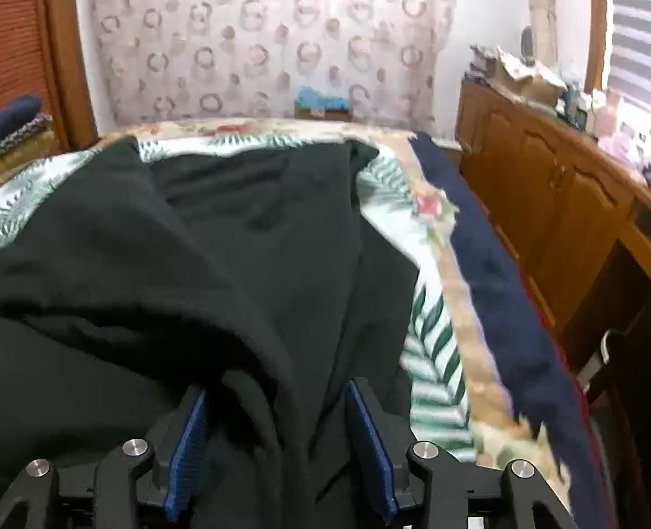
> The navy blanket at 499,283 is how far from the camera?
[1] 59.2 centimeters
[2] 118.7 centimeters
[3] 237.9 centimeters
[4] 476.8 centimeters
1
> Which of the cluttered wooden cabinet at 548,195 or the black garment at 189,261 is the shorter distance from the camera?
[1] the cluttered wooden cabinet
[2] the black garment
2
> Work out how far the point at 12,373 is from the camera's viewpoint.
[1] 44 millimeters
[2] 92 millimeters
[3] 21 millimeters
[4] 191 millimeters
2
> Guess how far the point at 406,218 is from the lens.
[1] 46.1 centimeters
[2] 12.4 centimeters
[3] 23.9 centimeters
3
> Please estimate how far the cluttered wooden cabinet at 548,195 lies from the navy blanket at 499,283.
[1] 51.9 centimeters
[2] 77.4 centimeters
2
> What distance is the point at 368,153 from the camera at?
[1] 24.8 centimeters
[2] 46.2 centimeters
1
